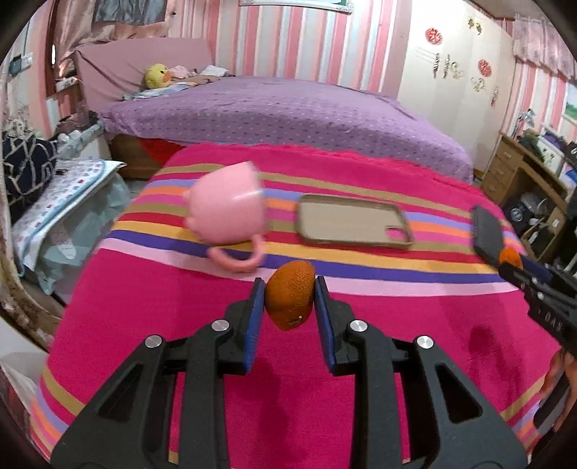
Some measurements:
What's the z-distance of the spot at pixel (290, 240) from the camera in inches? A rough figure will do. Digits only. 9
Tell me how far into the scene the spot at pixel (151, 333) sits, measured from the camera. Measure in inches. A rough figure will do. Digits only. 6
Is the spot at pixel (409, 331) nearer than 3.1in to the camera or not? Yes or no? no
Estimate the distance between the camera and the spot at pixel (451, 347). Measure in inches. A rough figure will do. Digits only. 6
Under 4.4in from the camera, the spot at pixel (379, 333)? Yes or no? yes
